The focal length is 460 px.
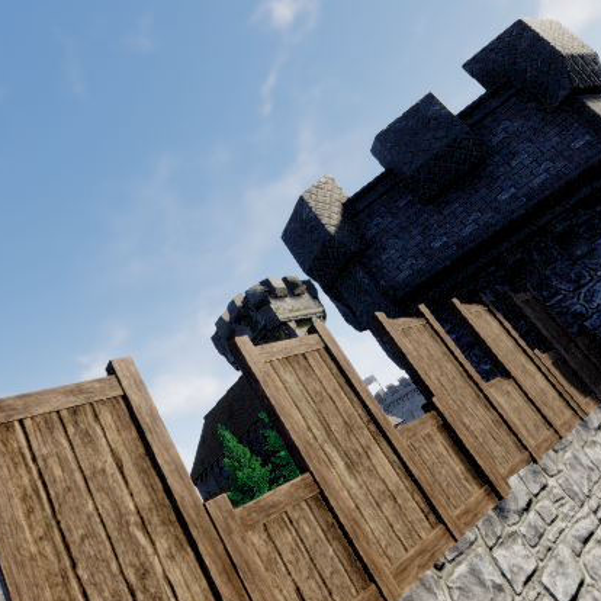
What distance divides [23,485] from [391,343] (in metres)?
3.90

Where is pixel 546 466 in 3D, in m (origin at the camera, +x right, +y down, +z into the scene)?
(2.73, 1.90, 5.36)

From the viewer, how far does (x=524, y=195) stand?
9.90m

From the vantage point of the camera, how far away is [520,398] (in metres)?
6.07

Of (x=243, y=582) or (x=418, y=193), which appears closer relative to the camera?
(x=243, y=582)

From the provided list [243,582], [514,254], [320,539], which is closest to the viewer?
[243,582]

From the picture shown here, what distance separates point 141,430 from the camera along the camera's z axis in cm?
272

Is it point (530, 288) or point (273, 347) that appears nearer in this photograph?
point (273, 347)

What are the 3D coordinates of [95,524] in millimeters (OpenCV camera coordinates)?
(-1093, 1194, 2233)

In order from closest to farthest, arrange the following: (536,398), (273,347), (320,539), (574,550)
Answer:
(320,539), (273,347), (574,550), (536,398)

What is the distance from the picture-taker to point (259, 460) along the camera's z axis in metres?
31.6

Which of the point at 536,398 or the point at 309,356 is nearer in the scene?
the point at 309,356

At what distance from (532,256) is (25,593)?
10229 millimetres

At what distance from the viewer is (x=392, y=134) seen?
34.4ft

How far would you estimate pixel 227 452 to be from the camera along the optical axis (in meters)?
31.6

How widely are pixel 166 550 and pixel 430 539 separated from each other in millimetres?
2176

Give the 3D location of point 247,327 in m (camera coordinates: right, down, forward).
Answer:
(-4.45, 2.35, 37.67)

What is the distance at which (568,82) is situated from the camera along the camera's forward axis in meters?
9.82

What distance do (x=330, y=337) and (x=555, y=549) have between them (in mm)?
2927

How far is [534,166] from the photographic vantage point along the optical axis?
1000cm

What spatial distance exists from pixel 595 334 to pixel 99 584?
972 cm

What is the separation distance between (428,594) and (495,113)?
9.74 m

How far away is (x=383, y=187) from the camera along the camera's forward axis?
10.7 m
